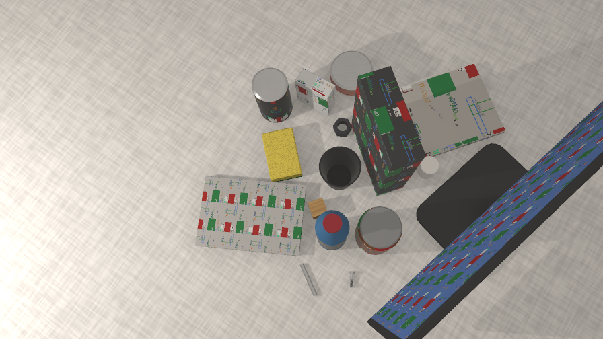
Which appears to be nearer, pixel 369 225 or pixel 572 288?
pixel 369 225

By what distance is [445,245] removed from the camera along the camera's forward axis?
2.956ft

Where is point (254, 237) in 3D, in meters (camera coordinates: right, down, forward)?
(-0.089, 0.127, 0.917)

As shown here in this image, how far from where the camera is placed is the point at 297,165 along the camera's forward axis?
0.931 m

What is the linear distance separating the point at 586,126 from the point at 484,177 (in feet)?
0.717

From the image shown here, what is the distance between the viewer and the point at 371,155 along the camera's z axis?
2.781 ft

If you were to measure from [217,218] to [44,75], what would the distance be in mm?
496

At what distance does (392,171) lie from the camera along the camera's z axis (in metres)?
0.748

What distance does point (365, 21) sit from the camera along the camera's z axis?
1029 millimetres

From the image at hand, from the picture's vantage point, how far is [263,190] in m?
0.938

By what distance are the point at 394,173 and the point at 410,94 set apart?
263mm

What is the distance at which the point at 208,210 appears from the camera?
934mm

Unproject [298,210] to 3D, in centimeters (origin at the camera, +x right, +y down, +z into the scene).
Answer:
(-0.6, 7.8, 92.5)

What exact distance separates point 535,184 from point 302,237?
17.06 inches

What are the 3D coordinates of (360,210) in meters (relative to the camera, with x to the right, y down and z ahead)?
(0.112, 0.079, 0.935)

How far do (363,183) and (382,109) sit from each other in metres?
0.244

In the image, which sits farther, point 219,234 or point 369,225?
point 219,234

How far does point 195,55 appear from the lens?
103.2 centimetres

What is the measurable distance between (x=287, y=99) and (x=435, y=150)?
11.77 inches

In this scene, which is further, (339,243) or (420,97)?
(420,97)

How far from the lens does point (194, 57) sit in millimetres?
1031
